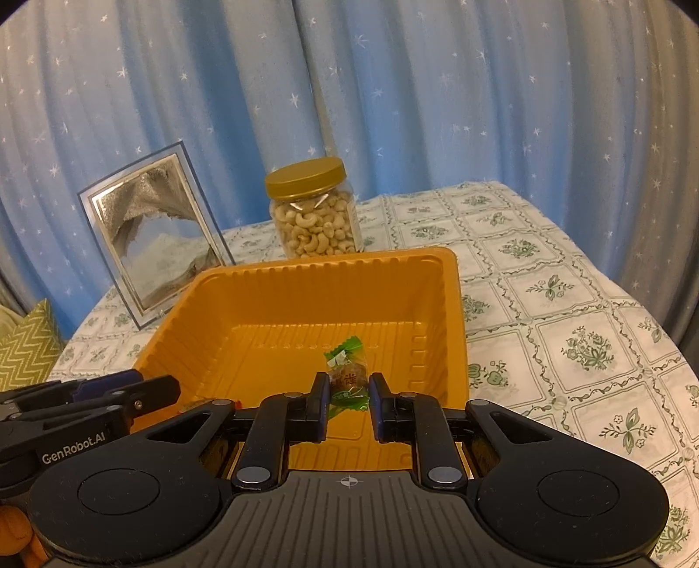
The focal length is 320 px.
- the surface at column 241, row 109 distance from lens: 57 cm
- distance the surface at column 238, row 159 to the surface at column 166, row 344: 50 cm
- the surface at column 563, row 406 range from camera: 20 cm
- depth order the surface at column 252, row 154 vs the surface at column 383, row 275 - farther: The surface at column 252, row 154
